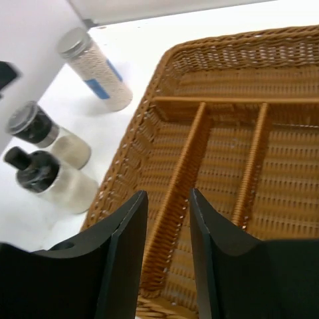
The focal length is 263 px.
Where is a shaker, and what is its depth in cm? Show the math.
Pixel: (96, 70)
Opposite edges: (83, 80), (108, 60)
Apparent size = sqrt((108 - 83)^2 + (80 - 60)^2) = 32 px
Real size: about 5.7 cm
Depth = focal length * real size / apparent size = 263 * 5.7 / 32 = 46.8 cm
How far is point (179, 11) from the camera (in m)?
0.646
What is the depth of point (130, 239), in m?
0.092
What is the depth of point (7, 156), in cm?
33.0
